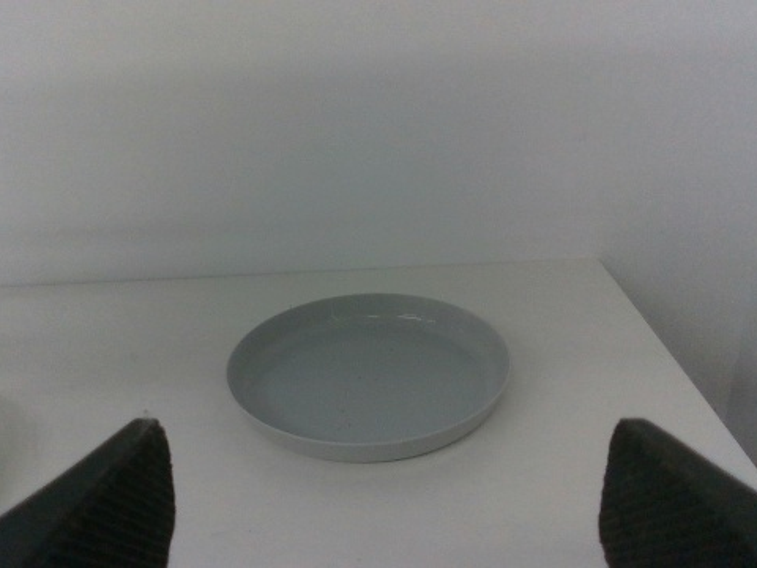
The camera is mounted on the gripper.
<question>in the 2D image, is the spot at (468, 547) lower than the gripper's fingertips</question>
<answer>Yes</answer>
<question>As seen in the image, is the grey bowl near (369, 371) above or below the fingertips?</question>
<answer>Above</answer>
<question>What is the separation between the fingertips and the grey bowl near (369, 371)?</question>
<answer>About 37.4 cm</answer>
